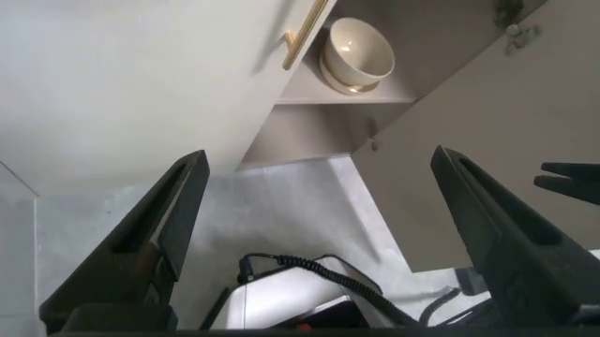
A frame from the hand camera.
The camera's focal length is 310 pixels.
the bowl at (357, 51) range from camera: 649 millimetres
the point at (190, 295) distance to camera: 743 millimetres
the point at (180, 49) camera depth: 326 millimetres
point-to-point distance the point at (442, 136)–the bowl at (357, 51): 267 millimetres
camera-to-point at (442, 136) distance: 679 millimetres
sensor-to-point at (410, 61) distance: 724 millimetres
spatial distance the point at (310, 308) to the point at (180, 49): 515 millimetres
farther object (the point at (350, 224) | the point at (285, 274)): the point at (350, 224)
